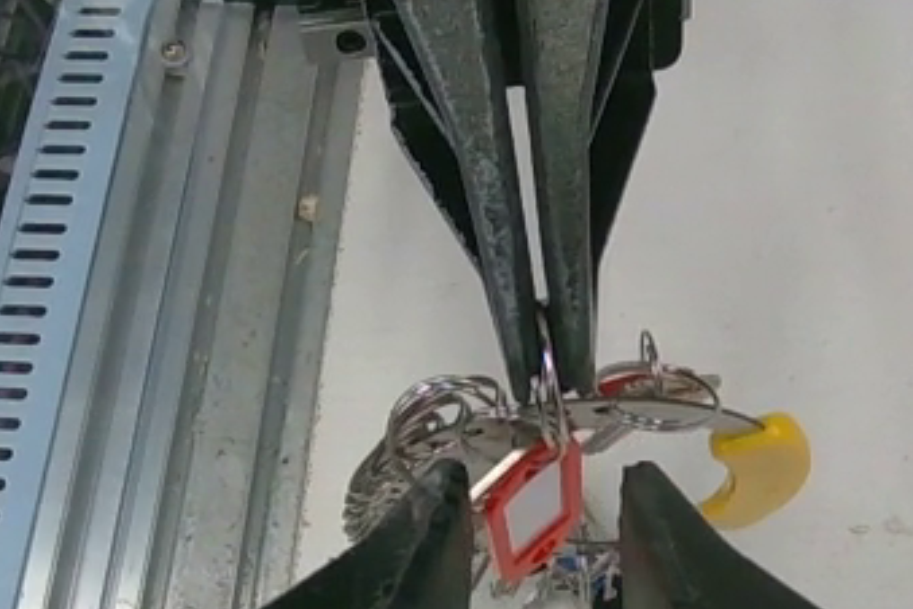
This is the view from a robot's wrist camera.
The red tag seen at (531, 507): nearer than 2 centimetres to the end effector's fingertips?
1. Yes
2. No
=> 2
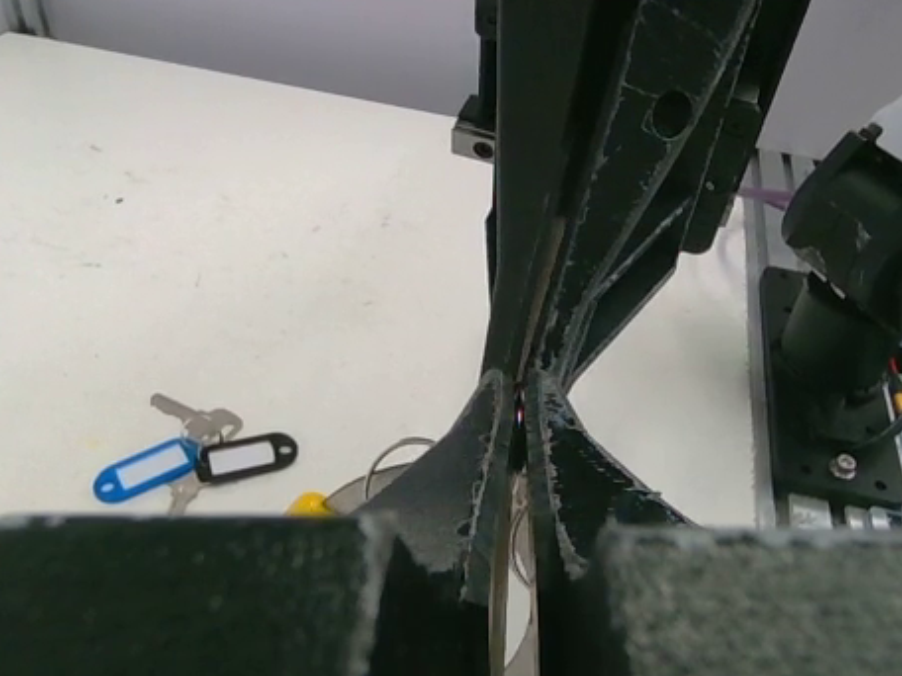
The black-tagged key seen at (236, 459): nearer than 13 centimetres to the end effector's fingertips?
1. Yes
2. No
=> 2
